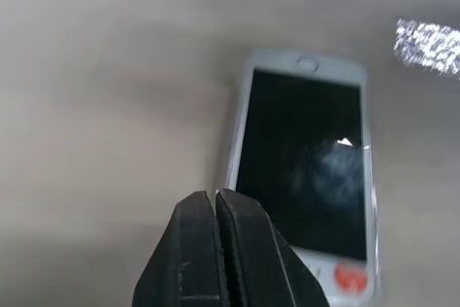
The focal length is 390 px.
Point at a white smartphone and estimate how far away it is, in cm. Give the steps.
Location: (301, 145)
Edges: (226, 182), (372, 177)
Size in pixels = √((372 − 226)² + (182 − 177)²) = 146 px
True size ≈ 6.2 cm
Distance = focal length × true size / size in pixels = 390 × 6.2 / 146 = 16.6 cm
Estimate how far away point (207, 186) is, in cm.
16.2
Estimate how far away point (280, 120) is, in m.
0.172
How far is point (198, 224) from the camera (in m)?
0.075
